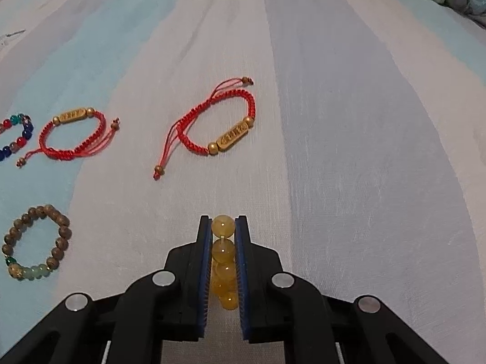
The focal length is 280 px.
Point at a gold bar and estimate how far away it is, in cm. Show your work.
Pixel: (240, 130)
Opposite edges: (218, 147), (247, 124)
Size in pixels = √((247 - 218)² + (147 - 124)²) = 37 px
True size ≈ 2.8 cm
Distance = focal length × true size / size in pixels = 280 × 2.8 / 37 = 21.2 cm
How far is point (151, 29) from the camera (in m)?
0.33
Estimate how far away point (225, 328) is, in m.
0.13
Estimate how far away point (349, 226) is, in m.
0.16
